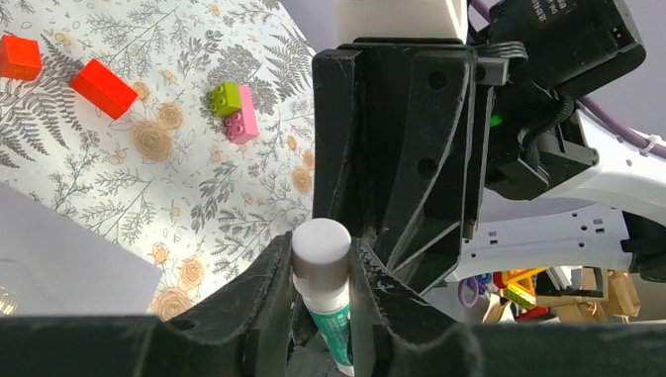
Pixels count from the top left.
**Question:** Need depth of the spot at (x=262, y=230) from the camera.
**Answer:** 0.519 meters.

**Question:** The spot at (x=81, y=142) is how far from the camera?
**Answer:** 0.381 meters.

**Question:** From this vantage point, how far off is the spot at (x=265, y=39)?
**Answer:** 0.632 meters.

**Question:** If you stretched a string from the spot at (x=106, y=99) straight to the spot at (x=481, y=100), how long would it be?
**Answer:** 0.349 meters.

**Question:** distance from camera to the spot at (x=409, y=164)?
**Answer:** 0.167 meters.

